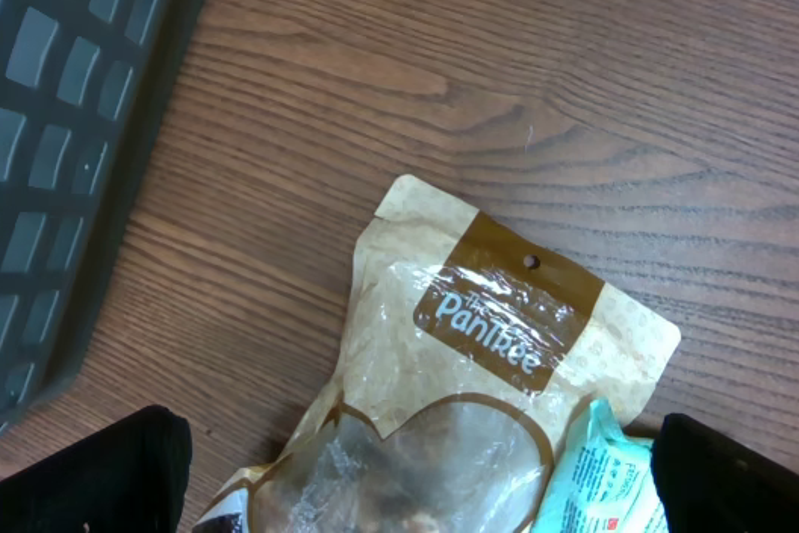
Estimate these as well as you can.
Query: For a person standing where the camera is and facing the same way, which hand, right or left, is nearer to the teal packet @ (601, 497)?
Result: right
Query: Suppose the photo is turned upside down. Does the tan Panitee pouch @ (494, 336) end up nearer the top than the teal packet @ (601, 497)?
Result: no
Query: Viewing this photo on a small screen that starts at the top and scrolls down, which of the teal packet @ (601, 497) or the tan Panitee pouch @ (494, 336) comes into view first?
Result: the tan Panitee pouch
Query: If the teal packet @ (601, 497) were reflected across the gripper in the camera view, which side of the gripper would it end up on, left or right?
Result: left
